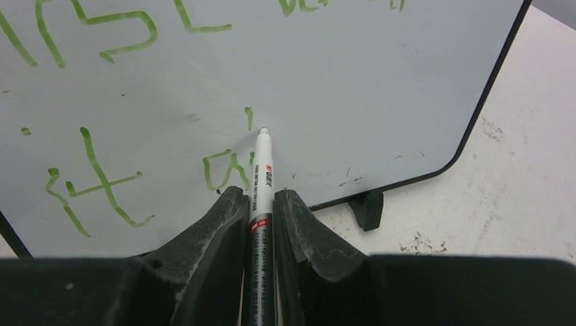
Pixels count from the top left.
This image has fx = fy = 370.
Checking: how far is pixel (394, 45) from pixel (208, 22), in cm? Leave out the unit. 9.7
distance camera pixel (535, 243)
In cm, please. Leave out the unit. 30.4
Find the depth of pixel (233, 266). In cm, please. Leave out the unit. 8.9
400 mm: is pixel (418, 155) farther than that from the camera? No
